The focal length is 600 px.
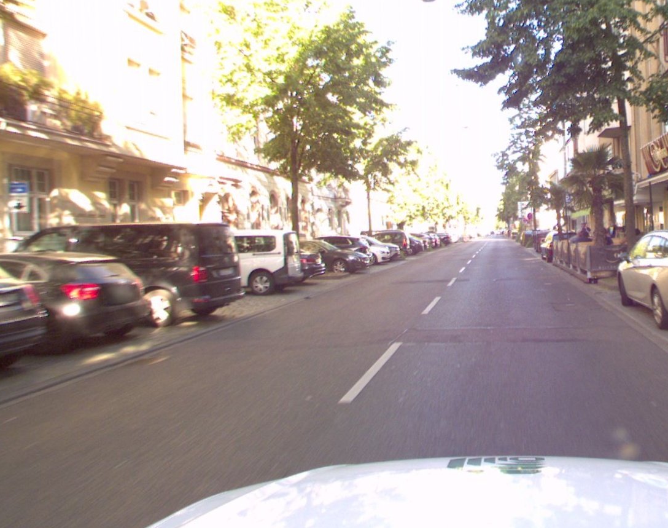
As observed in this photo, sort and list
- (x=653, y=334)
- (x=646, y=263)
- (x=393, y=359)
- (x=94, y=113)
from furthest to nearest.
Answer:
(x=94, y=113) > (x=646, y=263) > (x=653, y=334) > (x=393, y=359)

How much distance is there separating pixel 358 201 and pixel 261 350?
46.3 metres

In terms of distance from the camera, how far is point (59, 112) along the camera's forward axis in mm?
19759

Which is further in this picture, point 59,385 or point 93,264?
point 93,264

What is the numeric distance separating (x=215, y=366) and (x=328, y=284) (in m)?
12.1

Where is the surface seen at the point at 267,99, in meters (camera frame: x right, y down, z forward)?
(-1.85, -5.16, 19.68)

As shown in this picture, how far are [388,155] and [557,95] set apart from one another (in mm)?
26034

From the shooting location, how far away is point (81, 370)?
8.54 m

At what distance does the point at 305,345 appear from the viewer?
8.78 meters

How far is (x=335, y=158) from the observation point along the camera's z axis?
2433 centimetres

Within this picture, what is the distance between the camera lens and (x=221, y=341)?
32.8 feet

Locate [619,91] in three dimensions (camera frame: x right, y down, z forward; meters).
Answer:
(6.32, -3.79, 11.99)

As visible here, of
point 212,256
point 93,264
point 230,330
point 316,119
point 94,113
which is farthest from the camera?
point 316,119

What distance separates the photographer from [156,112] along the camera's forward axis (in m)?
23.2

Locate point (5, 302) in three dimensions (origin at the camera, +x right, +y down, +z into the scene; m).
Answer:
(-3.67, 0.41, 8.33)

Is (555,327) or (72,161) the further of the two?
(72,161)

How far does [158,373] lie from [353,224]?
45.5 meters

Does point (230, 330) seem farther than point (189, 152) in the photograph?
No

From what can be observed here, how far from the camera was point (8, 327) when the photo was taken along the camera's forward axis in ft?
26.7

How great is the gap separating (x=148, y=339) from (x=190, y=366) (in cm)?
284

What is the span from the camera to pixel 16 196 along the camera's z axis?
17.0 m

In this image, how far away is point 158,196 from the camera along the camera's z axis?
2442 centimetres

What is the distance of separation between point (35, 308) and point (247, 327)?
352 cm
